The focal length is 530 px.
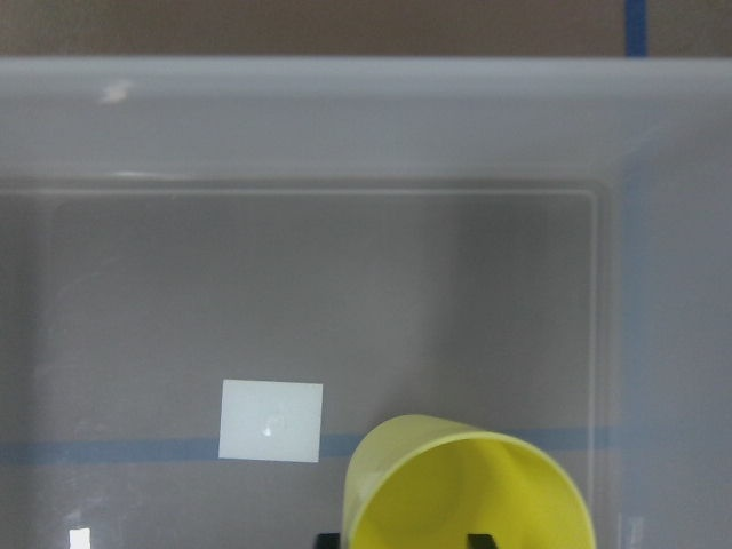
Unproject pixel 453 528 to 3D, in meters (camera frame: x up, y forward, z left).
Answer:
(-0.107, 0.226, -0.037)

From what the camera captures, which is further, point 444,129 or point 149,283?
point 149,283

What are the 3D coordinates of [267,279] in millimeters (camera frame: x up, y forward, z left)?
(-1, 239, 45)

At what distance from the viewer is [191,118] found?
17.3 centimetres

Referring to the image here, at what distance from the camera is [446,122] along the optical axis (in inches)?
7.07

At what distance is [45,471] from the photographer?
23.7 centimetres

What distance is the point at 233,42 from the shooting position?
0.240 m

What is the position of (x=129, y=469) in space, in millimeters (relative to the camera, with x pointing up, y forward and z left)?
(-86, 237, 106)

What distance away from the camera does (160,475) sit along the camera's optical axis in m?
0.238

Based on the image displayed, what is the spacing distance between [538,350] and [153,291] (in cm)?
17.4

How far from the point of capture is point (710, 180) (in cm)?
23.3

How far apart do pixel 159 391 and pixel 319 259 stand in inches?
3.66

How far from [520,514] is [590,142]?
0.146 metres

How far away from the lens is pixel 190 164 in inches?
9.06

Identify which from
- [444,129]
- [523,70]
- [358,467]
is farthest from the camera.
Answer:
[358,467]

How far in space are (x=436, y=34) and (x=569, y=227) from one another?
0.105m

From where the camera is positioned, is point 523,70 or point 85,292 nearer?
point 523,70

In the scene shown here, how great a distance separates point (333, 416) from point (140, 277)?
107mm

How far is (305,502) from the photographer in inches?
9.40

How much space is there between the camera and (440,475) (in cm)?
23.1

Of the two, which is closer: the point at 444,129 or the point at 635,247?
the point at 444,129

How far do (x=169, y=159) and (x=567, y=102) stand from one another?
0.157m

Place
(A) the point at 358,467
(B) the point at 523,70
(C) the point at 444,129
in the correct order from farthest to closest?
1. (A) the point at 358,467
2. (C) the point at 444,129
3. (B) the point at 523,70
